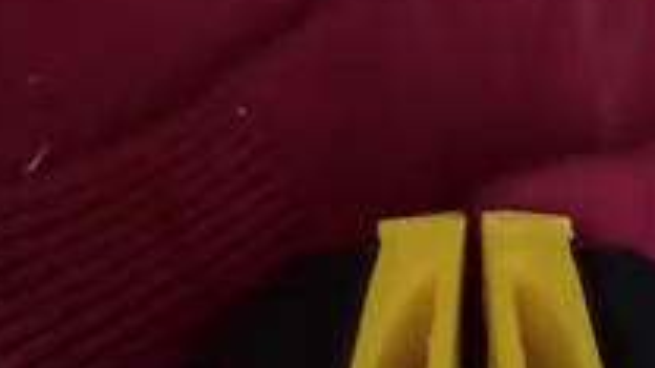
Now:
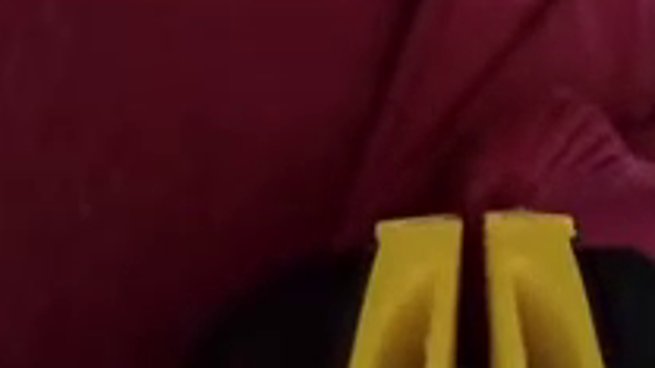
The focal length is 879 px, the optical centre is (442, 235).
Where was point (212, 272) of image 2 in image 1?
[192, 17]
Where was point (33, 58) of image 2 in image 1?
out of view
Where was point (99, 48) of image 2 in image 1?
out of view
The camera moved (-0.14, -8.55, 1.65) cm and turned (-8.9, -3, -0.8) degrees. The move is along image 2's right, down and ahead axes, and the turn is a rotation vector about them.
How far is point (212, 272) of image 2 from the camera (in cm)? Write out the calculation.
In image 1: (192, 17)
Lens distortion: too large to triangulate
Estimated depth ≈ 16.6 cm
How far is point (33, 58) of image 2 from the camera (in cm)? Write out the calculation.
In image 1: out of view, so can't triangulate
Estimated depth ≈ 14.2 cm
